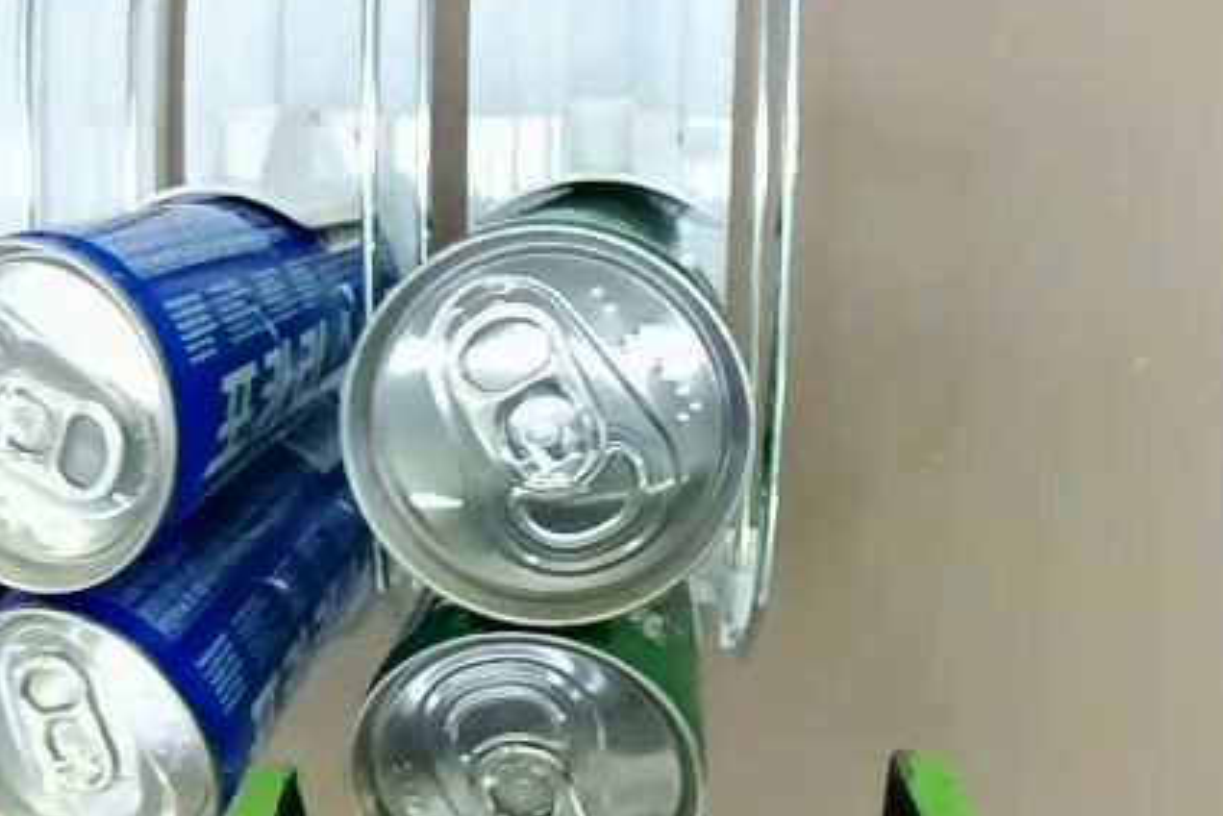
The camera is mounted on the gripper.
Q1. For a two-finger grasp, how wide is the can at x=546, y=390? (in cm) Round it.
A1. 5 cm

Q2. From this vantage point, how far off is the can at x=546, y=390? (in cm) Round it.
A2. 13 cm

